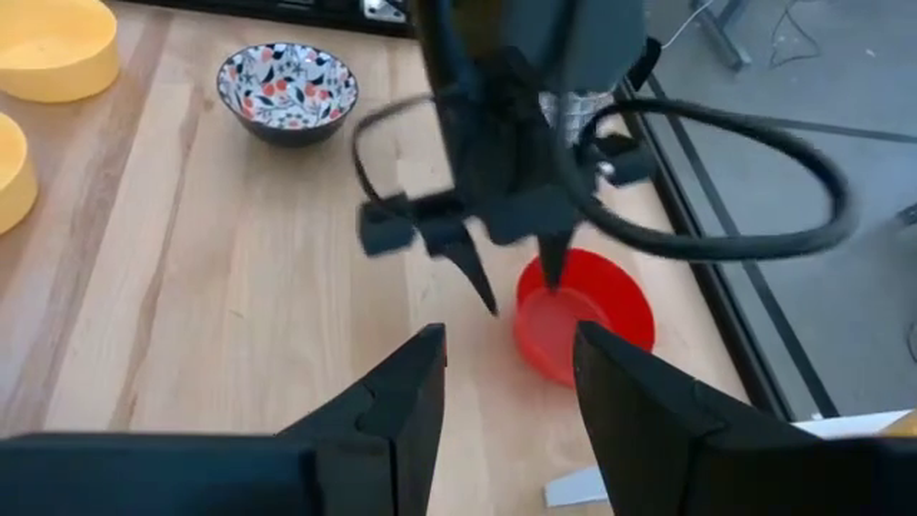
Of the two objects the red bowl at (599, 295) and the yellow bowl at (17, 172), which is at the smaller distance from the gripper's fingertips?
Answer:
the red bowl
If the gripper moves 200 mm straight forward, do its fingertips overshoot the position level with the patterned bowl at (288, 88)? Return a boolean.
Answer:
false
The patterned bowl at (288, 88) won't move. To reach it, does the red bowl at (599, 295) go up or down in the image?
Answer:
up
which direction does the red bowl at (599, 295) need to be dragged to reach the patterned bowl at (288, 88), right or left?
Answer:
left
